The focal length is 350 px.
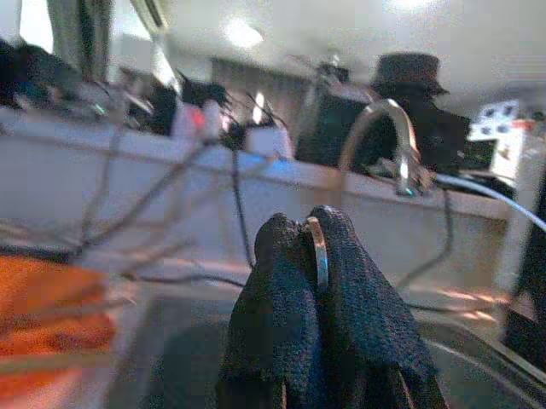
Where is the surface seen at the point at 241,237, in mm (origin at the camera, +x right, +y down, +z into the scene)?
(-57, 53, 563)

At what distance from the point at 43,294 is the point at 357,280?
0.433 m

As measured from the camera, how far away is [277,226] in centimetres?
8.6

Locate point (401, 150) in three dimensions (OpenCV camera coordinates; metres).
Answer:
(0.134, -0.058, 0.366)

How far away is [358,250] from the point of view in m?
0.074

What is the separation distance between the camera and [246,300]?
66 millimetres

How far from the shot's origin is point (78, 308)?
353 millimetres

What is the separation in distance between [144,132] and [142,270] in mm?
214

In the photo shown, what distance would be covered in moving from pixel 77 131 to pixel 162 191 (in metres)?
0.143

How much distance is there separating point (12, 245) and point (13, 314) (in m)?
0.176

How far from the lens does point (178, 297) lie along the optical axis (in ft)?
1.674

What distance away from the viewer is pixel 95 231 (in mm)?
512

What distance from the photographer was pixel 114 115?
1.631 ft

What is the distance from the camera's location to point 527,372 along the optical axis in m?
0.486

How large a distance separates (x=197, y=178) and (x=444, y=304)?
1.694 feet

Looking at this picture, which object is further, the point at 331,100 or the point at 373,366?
the point at 331,100

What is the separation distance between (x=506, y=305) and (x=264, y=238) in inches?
24.57

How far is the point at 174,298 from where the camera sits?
505mm

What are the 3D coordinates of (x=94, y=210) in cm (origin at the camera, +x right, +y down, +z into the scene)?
(-26.9, 0.9, 50.7)

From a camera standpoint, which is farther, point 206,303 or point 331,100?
point 331,100

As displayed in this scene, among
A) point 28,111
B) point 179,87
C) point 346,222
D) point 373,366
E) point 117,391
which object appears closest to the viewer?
point 373,366

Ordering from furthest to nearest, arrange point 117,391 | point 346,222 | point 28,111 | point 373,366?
point 28,111 > point 117,391 > point 346,222 > point 373,366
